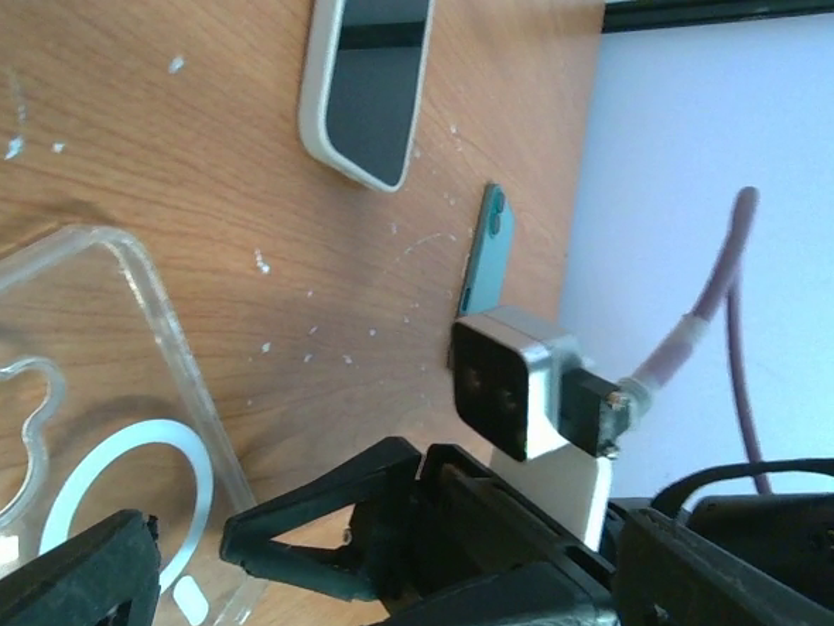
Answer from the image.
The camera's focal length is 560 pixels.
[request] Would a 1 inch advance of the TCP along its approach vector fall short of the case at column 72, row 410?
1: Yes
2: No
[reply] 1
[request] Determine whether the phone at column 361, row 92 is within 10 inches of the end-effector fingertips.
1: Yes
2: No
[reply] 1
[request] I need to center on the case at column 72, row 410. Shift left or right?
1: left
2: right
[reply] 1
